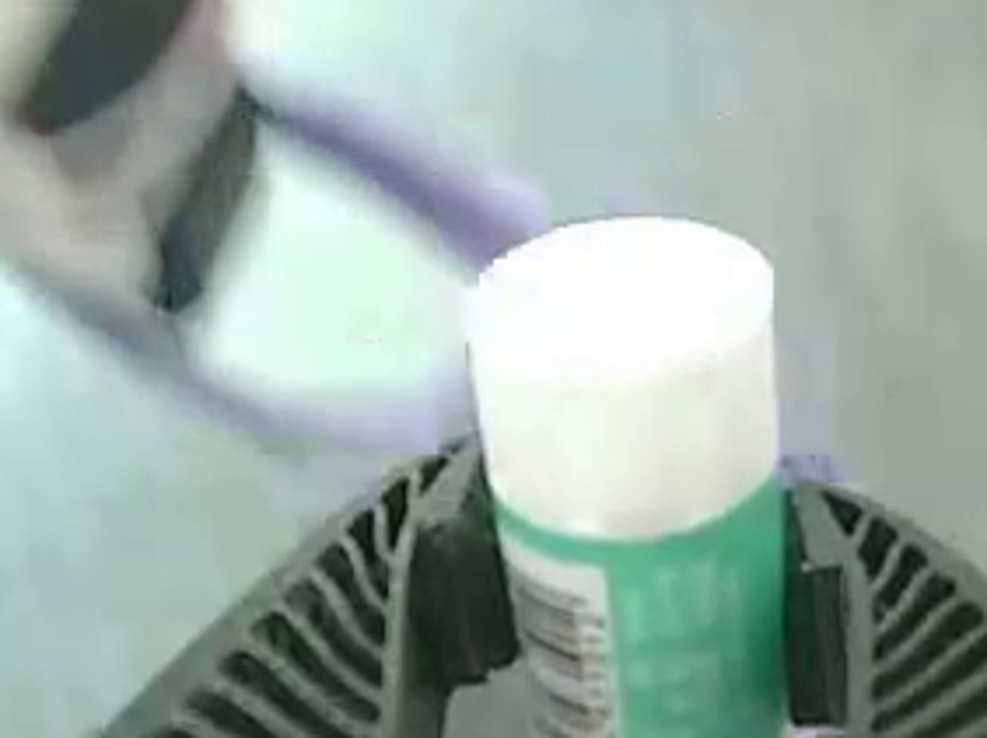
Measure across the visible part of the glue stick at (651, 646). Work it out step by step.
Actual size ≈ 2.0 cm
Edge pixels: (522, 653), (781, 640)
Size in the image = √((781 − 522)² + (653 − 640)²) = 259 px
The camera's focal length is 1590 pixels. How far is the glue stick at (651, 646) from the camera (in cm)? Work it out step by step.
Distance from the camera = focal length × actual size ÷ size in the image = 1590 × 2.0 ÷ 259 = 12.3 cm
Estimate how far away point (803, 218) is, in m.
0.508
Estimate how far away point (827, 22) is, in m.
0.572
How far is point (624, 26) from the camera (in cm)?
57.4
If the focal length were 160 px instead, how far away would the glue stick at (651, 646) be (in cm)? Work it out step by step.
Distance from the camera = focal length × actual size ÷ size in the image = 160 × 2.0 ÷ 259 = 1.2 cm
